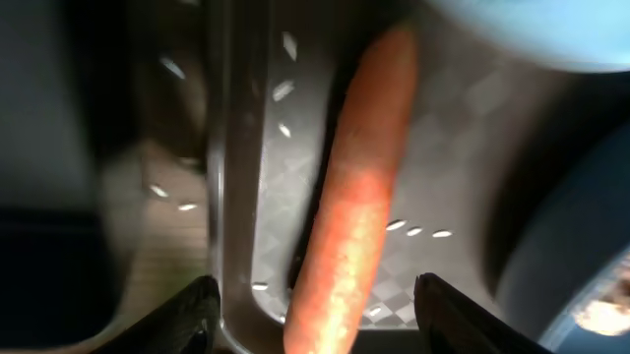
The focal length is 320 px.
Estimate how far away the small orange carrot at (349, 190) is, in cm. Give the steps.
True size ≈ 2.2 cm
Edge pixels: (324, 184), (391, 201)
Size in pixels = √((391 − 324)² + (201 − 184)²) = 69 px
Depth = focal length × true size / size in pixels = 320 × 2.2 / 69 = 10.2 cm
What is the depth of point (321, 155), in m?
0.11
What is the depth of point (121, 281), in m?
0.13
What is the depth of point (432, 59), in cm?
9.7
